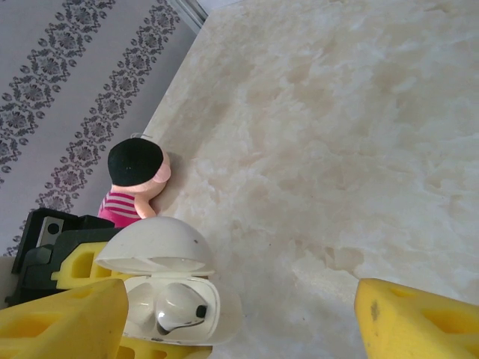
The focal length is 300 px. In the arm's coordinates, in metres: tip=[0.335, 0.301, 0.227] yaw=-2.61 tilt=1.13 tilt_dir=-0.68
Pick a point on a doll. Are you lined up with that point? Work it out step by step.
Doll: at (135, 179)
Spot straight below the gripper: (395, 335)
Offset right in the image: about -0.307 m
Offset up in the image: about 0.230 m
Image right, in the arm's axes = (cos(yaw), sin(yaw)) = (cos(-2.61), sin(-2.61)) = (-0.862, -0.507)
Image up, in the arm's axes = (-sin(yaw), cos(yaw)) = (0.507, -0.862)
Move = offset right * image right + offset up * image up = -0.307 * (-0.862, -0.507) + 0.230 * (0.507, -0.862) = (0.381, -0.043) m
Target = tip + move = (0.335, 0.301) + (0.381, -0.043) = (0.716, 0.258) m
Length of the move = sqrt(0.381^2 + (-0.043)^2) = 0.383 m
Lined up (within 0.02 m)? 0.383 >= 0.02, so no
